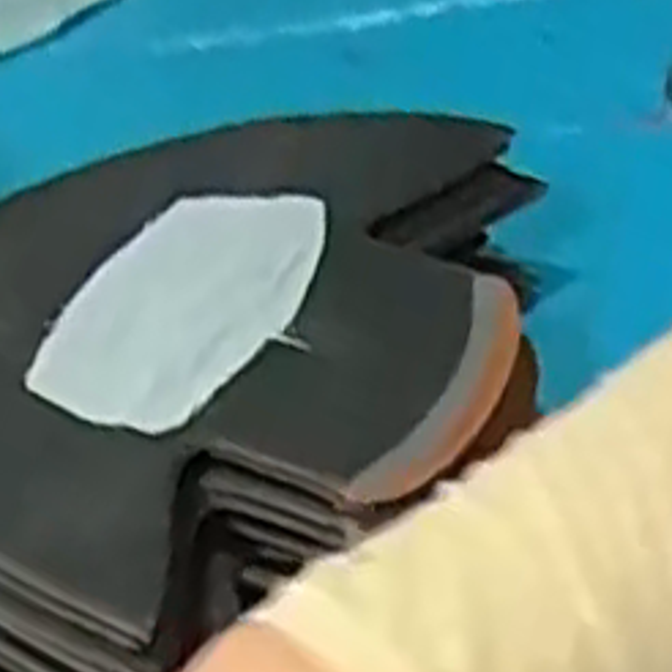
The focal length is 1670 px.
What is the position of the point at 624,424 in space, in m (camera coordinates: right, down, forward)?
(0.048, 0.015, 0.278)

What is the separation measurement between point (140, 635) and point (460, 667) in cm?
10.1

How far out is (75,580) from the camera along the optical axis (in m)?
0.341

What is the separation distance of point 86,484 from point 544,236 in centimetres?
19.4

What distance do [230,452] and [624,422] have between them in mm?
118

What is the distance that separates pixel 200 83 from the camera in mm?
615

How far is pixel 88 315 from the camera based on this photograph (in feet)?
1.354

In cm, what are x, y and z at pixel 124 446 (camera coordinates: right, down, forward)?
(-4.7, 2.4, 37.5)

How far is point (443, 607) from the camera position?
25.3cm

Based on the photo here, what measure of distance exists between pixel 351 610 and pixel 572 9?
1.339 feet

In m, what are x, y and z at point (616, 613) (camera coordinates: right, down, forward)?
(0.043, 0.043, 0.256)

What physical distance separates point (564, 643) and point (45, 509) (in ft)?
0.482

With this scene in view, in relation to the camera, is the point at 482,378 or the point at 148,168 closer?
the point at 482,378

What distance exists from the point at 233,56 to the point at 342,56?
0.132ft

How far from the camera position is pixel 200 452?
37.5 cm

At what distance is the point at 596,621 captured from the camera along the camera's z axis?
0.836 ft

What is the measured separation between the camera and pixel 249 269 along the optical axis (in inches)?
16.81

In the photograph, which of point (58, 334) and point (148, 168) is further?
point (148, 168)

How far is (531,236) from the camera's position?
0.502 m

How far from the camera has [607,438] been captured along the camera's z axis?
0.907 ft
